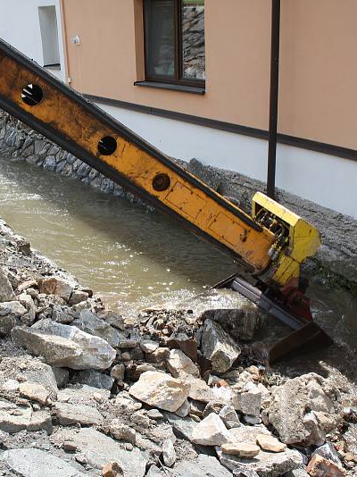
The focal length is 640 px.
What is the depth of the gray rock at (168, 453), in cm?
367.7
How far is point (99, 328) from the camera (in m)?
4.98
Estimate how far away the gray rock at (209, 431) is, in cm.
398.0
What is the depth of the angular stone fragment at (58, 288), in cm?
571.5
